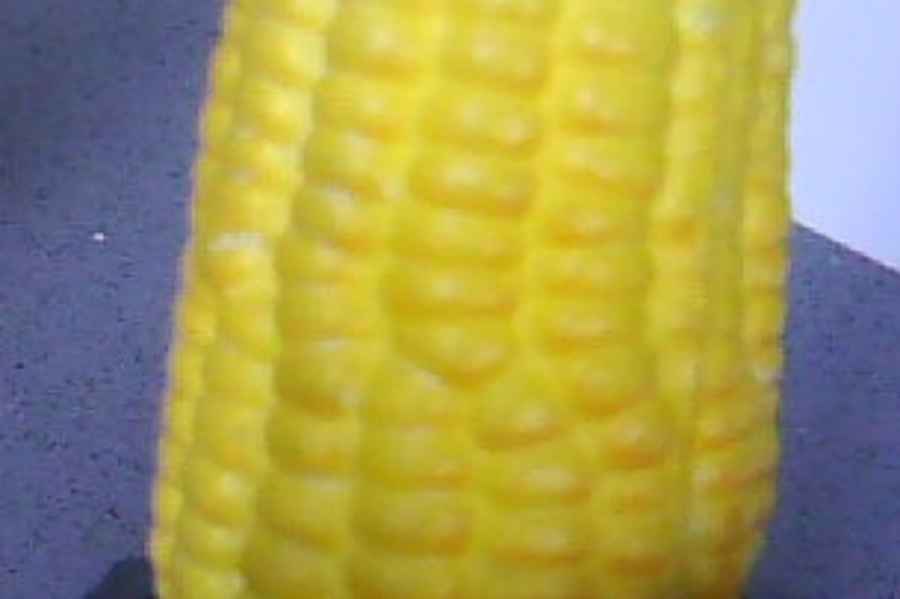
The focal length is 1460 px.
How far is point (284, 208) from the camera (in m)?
0.097
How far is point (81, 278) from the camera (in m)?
0.548
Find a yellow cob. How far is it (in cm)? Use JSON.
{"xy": [470, 438], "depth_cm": 9.5}
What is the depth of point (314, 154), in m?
0.096
